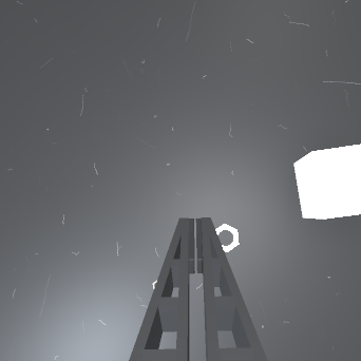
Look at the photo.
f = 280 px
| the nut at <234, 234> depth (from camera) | 28.6 cm |
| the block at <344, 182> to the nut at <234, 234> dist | 11.2 cm |
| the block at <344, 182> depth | 23.5 cm |
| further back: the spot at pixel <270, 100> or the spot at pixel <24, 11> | The spot at pixel <24, 11> |
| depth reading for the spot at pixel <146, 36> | 34.0 cm |
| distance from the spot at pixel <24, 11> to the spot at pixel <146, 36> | 15.7 cm |
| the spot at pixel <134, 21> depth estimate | 34.4 cm |
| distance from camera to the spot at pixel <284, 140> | 30.4 cm |
